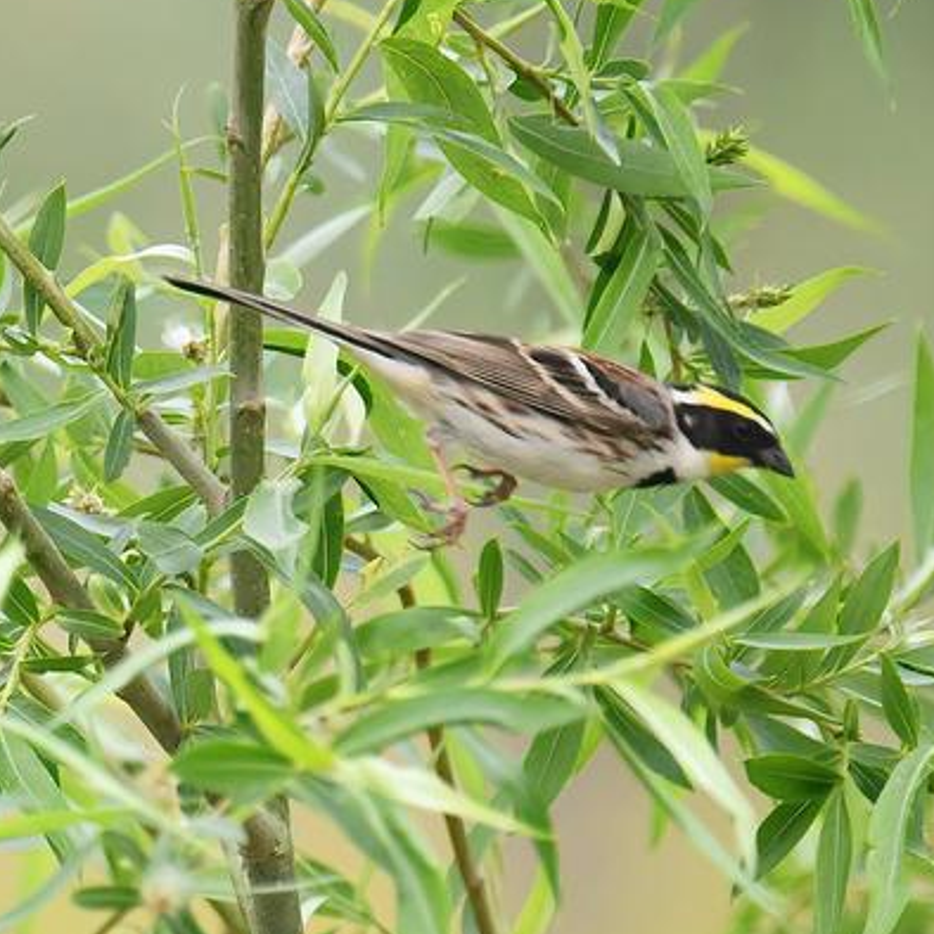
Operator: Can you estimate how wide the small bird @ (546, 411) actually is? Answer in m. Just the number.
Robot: 0.052
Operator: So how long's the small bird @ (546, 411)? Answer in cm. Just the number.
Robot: 15.8
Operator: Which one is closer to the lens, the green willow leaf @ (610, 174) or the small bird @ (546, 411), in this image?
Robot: green willow leaf
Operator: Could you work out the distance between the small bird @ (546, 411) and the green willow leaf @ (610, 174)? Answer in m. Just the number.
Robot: 0.142
